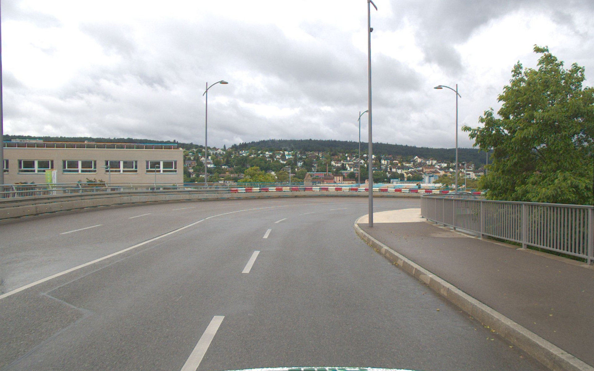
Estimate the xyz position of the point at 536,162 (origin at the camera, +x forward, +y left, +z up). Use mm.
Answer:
(15784, -7418, 601)

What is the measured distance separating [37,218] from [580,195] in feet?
59.8

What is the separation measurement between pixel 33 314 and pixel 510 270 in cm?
715

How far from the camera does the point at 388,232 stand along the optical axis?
15777mm

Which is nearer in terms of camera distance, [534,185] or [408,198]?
[534,185]

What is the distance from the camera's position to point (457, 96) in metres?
36.2

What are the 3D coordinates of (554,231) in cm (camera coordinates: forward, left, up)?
(1003, -508, -93)

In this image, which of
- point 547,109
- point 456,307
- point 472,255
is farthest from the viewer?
point 547,109

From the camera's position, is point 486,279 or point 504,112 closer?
point 486,279

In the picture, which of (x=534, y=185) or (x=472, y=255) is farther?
(x=534, y=185)

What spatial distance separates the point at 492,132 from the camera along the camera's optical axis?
13799 mm

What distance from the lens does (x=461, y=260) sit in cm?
959

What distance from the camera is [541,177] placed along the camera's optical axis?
12.9m

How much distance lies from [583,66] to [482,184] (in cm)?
404

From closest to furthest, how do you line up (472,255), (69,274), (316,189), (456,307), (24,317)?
(24,317), (456,307), (69,274), (472,255), (316,189)

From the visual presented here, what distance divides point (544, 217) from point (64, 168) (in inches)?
2497

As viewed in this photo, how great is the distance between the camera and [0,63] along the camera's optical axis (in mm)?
17797

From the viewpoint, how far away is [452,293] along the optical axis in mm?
6995

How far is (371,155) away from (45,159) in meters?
56.0

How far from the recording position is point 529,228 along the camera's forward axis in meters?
11.1

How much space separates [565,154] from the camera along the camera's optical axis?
1270cm

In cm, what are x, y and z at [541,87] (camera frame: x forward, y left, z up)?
(1387, -665, 253)

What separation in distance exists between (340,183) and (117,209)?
2867cm
